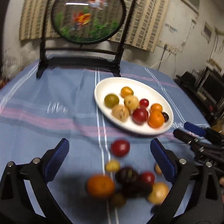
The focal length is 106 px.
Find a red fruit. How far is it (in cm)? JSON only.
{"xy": [120, 147], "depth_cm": 18.2}
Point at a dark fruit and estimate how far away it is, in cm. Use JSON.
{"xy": [127, 175], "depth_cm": 15.6}
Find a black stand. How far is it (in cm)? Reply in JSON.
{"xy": [88, 20], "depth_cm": 30.0}
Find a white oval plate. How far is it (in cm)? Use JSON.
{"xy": [145, 86], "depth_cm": 39.6}
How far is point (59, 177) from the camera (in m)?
0.138
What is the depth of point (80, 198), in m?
0.122
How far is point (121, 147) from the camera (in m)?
0.182
